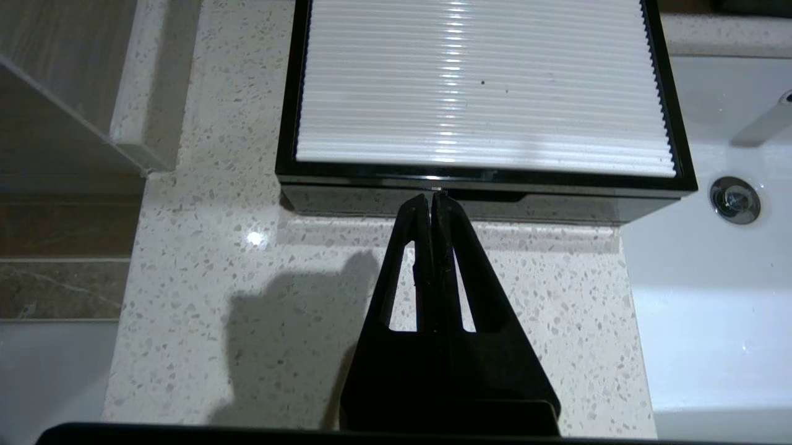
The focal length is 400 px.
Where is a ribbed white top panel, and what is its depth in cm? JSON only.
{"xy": [482, 92], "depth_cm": 22.5}
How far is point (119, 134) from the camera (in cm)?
22.1
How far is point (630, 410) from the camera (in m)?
0.23
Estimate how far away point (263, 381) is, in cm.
22.8
